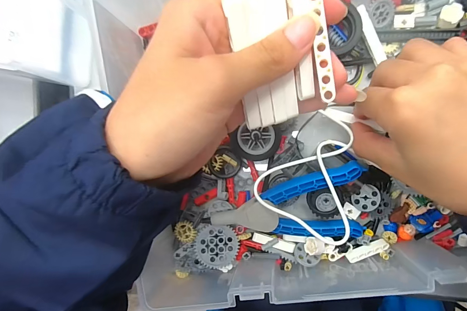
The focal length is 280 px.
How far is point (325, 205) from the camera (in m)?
0.243
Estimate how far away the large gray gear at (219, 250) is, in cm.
25.4
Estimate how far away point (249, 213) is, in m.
0.238
